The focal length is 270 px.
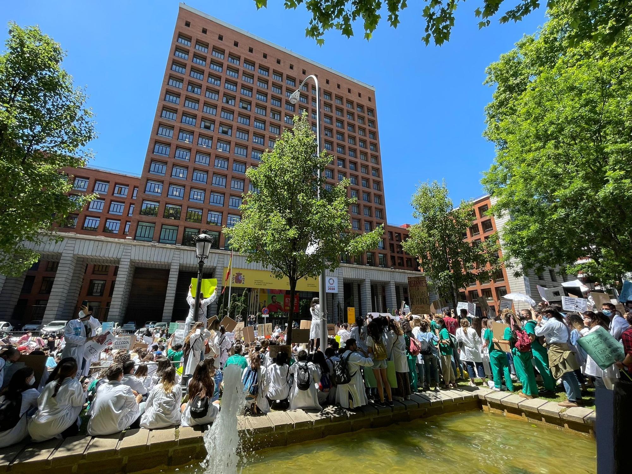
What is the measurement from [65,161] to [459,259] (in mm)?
25976

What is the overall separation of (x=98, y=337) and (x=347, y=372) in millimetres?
6985

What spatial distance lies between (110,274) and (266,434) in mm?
52489

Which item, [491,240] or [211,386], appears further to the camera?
[491,240]

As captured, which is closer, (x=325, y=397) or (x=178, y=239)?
(x=325, y=397)

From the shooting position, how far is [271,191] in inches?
405

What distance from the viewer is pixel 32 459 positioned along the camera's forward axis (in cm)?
406

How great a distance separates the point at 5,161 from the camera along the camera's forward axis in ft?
29.0

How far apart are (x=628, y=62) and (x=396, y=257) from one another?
46562 mm

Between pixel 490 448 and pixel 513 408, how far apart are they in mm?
2054

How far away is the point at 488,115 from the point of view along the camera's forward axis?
19.5 meters

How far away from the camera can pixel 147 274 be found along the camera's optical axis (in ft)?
128

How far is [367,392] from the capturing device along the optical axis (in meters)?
7.75

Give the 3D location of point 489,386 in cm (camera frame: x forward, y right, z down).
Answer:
(800, 512, 442)

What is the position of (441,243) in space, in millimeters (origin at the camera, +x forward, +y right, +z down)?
(22859, 10548, 545)

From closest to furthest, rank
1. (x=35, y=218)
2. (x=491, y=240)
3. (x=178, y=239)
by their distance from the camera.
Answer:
(x=35, y=218), (x=491, y=240), (x=178, y=239)

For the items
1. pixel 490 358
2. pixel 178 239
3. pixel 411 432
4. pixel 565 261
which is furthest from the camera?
pixel 178 239

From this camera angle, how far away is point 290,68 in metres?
49.0

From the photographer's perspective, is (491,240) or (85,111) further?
(491,240)

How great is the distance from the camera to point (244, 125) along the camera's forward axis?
4125cm

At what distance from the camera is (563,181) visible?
480 inches

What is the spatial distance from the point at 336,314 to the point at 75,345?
115 ft

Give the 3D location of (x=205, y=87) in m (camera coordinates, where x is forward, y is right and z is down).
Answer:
(39.75, -16.21, -21.86)
